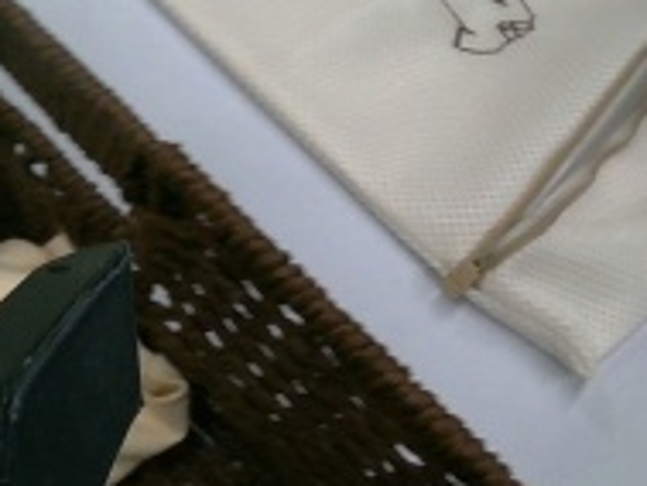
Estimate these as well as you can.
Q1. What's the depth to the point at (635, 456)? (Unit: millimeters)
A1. About 305 mm.

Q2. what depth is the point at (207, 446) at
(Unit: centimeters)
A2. About 25.6 cm.

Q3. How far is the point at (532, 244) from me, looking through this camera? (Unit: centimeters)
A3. About 30.9 cm.

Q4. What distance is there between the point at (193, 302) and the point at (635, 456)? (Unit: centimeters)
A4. About 20.6 cm.

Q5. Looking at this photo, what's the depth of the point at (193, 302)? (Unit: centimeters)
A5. About 21.0 cm.

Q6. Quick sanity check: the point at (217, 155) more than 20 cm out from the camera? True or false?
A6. True.

